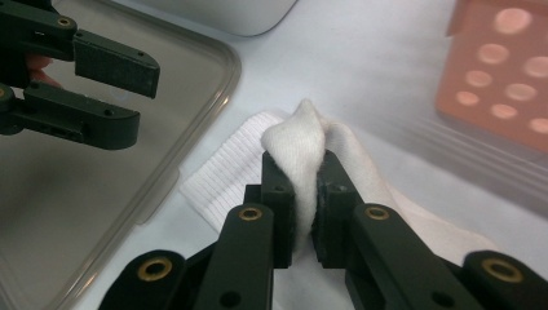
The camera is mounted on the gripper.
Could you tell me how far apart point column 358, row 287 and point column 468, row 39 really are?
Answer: ~9.8 cm
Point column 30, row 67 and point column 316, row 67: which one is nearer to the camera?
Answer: point column 30, row 67
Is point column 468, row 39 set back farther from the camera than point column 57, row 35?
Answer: no
